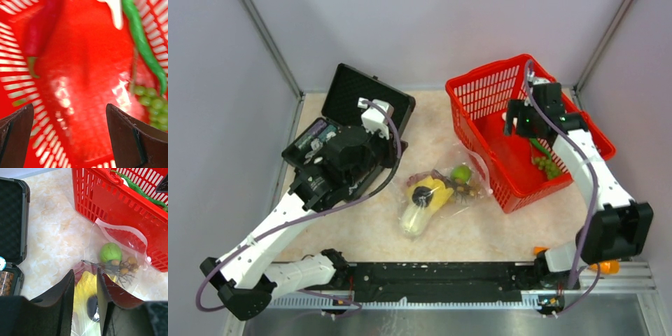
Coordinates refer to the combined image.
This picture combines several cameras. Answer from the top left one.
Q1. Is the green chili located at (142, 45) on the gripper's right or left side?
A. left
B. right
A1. B

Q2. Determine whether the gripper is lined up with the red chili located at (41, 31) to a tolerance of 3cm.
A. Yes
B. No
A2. B

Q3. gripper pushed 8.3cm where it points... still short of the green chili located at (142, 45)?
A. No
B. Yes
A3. B

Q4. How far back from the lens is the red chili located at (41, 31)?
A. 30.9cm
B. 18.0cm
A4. A

